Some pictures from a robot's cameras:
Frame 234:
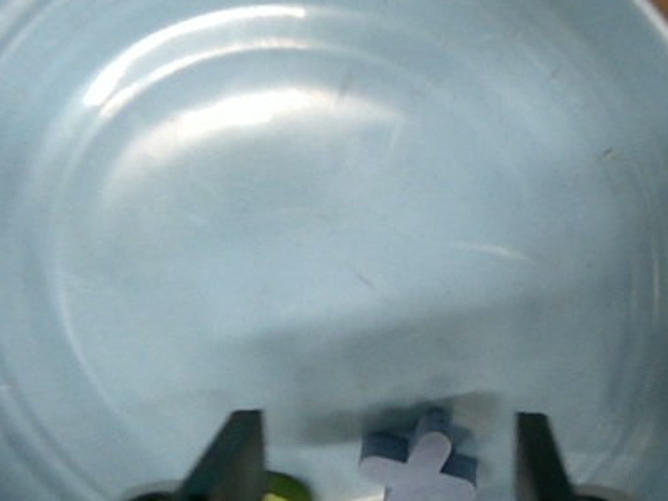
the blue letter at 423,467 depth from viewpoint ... 167 mm
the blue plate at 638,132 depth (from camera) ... 129 mm
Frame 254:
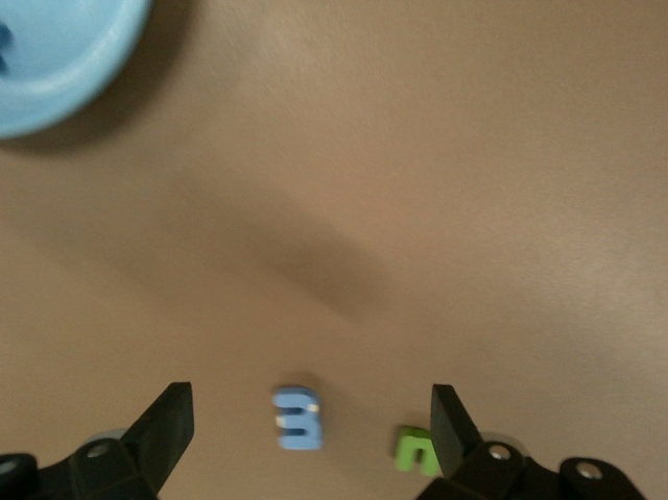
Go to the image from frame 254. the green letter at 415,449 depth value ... 227 mm
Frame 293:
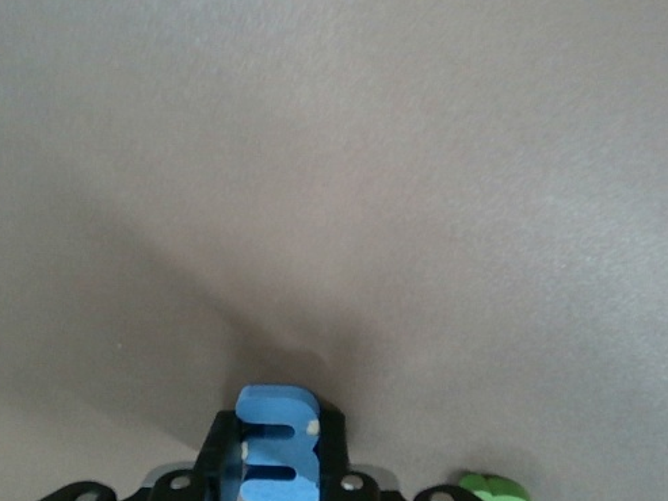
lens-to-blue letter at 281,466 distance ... 155 mm
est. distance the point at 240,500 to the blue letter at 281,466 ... 20 mm
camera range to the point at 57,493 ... 108 mm
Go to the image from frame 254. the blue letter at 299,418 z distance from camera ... 231 mm
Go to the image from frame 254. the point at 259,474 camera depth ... 251 mm
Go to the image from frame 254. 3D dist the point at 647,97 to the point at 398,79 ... 115 mm
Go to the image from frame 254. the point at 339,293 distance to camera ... 220 mm
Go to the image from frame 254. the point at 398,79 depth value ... 195 mm
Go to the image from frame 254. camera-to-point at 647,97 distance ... 185 mm
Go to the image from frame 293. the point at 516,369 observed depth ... 150 mm
